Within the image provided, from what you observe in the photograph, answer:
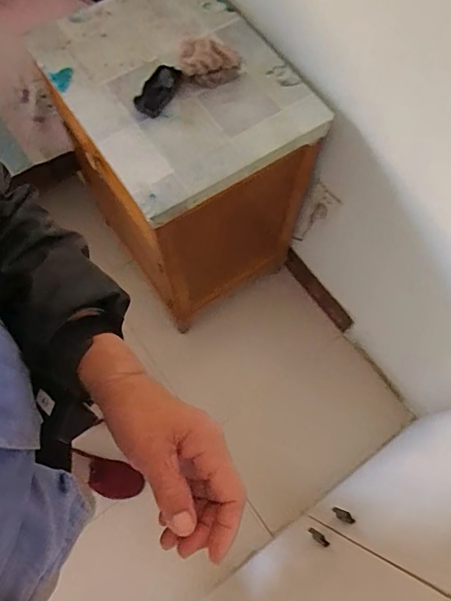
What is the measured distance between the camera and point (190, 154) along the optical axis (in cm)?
80.3

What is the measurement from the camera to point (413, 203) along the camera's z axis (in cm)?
102.7

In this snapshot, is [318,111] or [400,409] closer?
[318,111]

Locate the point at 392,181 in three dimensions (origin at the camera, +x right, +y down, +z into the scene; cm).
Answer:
(38.2, -27.3, 100.9)

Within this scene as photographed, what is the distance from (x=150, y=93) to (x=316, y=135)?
12.52 inches

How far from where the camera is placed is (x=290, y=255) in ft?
4.608

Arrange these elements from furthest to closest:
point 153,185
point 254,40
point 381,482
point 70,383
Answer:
1. point 254,40
2. point 381,482
3. point 153,185
4. point 70,383

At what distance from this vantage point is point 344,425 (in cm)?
143.7

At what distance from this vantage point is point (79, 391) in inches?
14.09

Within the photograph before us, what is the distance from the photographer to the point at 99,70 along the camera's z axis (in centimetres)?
90.2

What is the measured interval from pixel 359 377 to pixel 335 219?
0.524 metres

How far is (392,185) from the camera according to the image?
1022 mm

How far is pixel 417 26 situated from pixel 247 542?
1.239 meters

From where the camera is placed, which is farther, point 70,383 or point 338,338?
point 338,338

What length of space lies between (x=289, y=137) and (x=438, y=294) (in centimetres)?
63.5

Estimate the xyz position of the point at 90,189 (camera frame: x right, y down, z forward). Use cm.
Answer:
(-40.2, -33.0, 131.4)

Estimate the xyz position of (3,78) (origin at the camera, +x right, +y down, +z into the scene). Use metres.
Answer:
(-0.567, -0.569, 1.127)

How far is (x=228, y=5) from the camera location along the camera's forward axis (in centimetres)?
99.4

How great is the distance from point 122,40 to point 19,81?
0.328 meters

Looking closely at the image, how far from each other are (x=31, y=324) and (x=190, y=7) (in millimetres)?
974

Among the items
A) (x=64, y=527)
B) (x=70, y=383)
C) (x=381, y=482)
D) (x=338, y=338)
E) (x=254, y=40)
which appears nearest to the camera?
(x=70, y=383)

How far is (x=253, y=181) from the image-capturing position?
1045mm

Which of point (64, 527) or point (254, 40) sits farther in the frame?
point (254, 40)
